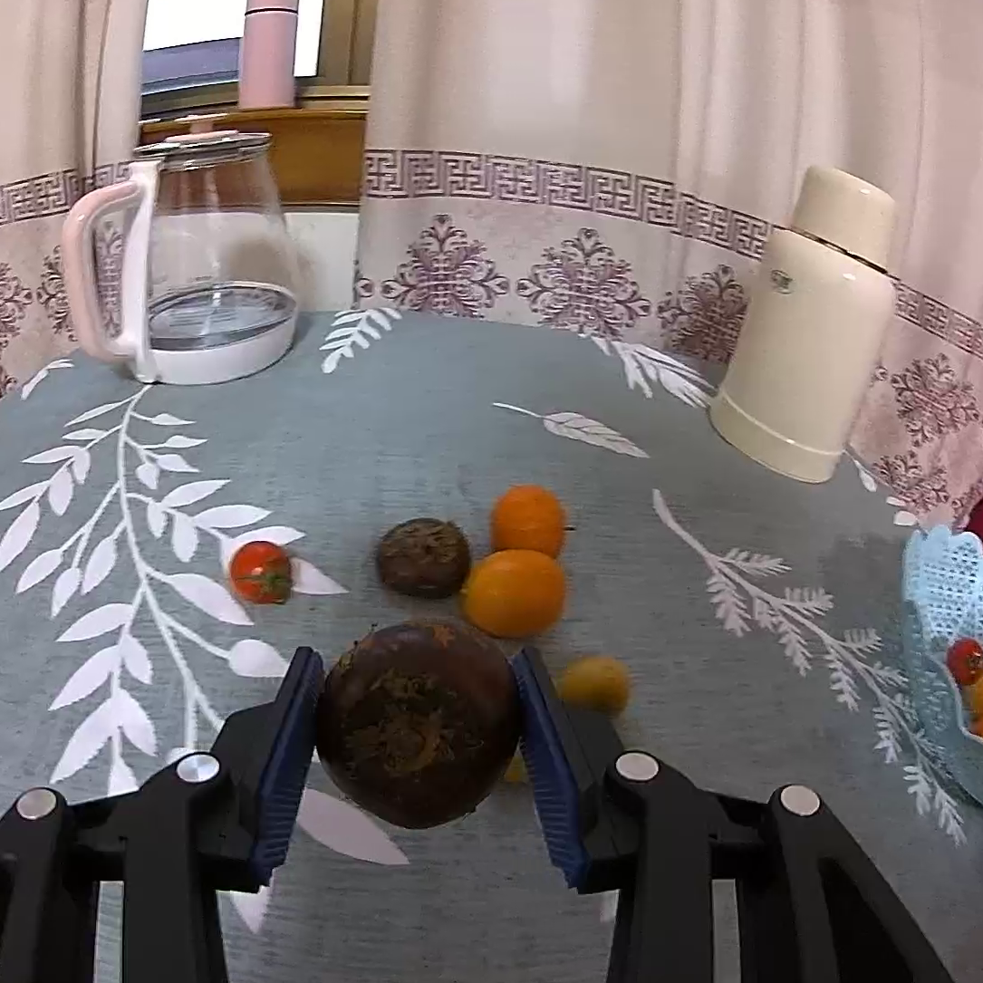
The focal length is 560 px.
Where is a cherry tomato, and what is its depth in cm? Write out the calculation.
Location: (261, 572)
Opposite edges: (228, 573), (293, 573)
Apparent span = 293 - 228 = 65 px
Actual span: about 2.7 cm
Depth = focal length * actual span / apparent span = 560 * 2.7 / 65 = 23.3 cm
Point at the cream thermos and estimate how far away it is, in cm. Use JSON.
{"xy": [814, 330], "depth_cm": 31.0}
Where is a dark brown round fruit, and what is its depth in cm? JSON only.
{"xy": [419, 724], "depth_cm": 9.8}
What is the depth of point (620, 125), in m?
0.427
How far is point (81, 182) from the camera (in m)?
0.445
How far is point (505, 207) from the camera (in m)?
0.507
